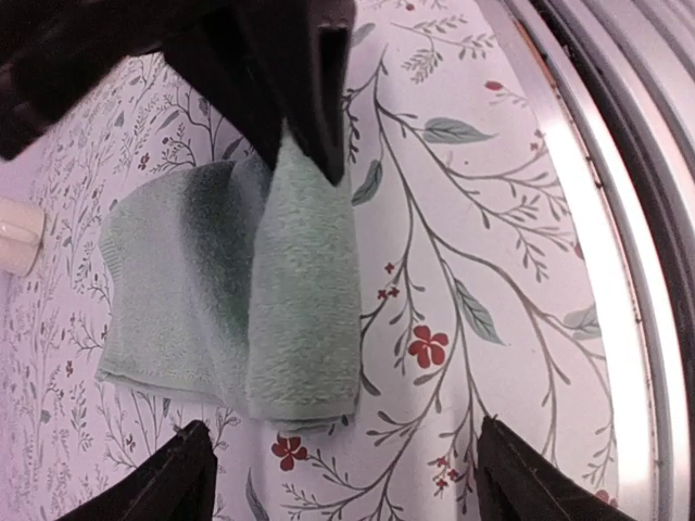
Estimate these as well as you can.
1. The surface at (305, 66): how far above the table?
70 millimetres
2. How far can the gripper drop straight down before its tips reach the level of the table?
44 millimetres
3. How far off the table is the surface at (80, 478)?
0 millimetres
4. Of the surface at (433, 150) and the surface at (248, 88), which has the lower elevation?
The surface at (433, 150)
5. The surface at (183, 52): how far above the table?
93 millimetres
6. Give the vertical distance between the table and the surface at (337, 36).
50 millimetres
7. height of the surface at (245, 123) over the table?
60 millimetres
